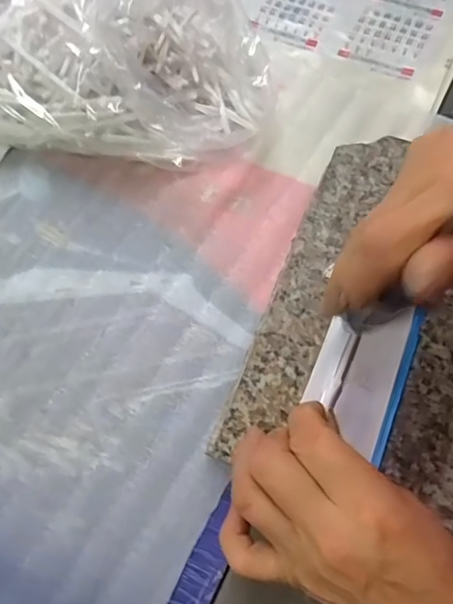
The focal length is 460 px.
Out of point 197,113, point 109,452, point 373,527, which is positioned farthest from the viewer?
point 197,113

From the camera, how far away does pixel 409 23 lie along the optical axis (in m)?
0.411

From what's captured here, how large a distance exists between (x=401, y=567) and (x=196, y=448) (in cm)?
13.0

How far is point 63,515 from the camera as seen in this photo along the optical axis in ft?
0.864

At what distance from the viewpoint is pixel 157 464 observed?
10.79 inches

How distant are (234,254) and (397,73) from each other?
21.0 centimetres

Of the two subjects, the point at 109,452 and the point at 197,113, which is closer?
the point at 109,452

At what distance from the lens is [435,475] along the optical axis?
0.813ft

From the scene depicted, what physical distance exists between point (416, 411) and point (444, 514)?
53 mm

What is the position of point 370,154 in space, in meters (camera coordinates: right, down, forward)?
(0.096, -0.098, 0.325)

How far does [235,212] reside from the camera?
1.121ft

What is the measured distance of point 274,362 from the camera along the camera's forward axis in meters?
0.271

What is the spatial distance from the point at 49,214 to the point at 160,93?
0.129m

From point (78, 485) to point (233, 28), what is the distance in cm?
33.4

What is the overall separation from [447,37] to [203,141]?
0.224m

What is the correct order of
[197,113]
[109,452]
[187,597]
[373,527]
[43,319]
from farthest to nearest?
[197,113] → [43,319] → [109,452] → [187,597] → [373,527]

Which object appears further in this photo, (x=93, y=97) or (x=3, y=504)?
(x=93, y=97)

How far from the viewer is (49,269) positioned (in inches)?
12.76

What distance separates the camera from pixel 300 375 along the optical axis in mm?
268

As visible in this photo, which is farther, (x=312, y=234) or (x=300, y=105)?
(x=300, y=105)

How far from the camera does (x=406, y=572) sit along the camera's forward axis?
0.184m

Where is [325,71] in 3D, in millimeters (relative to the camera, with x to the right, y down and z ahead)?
(78, -186, 391)

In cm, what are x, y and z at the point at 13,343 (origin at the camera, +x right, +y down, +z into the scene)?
(-14.8, 2.9, 30.2)
